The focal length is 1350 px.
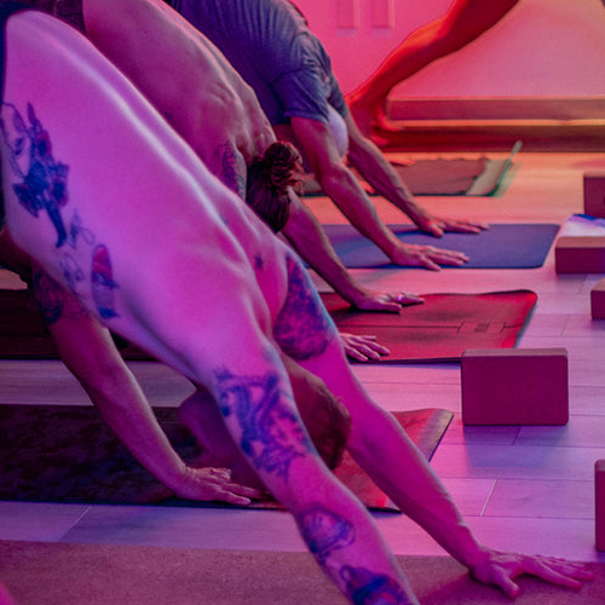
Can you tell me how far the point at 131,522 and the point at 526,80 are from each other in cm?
536

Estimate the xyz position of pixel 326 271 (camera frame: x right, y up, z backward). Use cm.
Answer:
(7, 9, -412)

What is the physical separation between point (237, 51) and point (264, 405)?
2.42 m

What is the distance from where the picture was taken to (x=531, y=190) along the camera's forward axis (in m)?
6.03

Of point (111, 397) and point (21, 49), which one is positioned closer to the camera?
point (21, 49)

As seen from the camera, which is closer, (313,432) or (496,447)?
(313,432)

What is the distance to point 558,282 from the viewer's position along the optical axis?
4530 millimetres

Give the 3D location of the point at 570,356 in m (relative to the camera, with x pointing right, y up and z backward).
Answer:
(0.74, -0.15, -3.71)

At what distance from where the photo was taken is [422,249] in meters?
4.80

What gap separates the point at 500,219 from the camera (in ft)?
18.2

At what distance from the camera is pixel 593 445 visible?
3.04 m

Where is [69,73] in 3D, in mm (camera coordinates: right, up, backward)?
(-345, 340, -2009)

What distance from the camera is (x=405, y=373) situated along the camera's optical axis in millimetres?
3675

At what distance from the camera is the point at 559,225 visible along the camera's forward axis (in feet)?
17.6

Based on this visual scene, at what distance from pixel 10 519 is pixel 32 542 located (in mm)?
155

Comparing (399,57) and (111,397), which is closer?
(111,397)

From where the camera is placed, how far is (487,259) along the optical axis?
4.85 m

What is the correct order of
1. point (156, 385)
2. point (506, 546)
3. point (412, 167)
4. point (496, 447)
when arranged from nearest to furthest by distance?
point (506, 546)
point (496, 447)
point (156, 385)
point (412, 167)

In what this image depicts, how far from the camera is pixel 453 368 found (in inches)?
145

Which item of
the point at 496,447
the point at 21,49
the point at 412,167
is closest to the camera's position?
the point at 21,49

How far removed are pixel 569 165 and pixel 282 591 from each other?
4.45 metres

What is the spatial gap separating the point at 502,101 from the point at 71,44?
5.79 m

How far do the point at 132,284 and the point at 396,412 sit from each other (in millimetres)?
1580
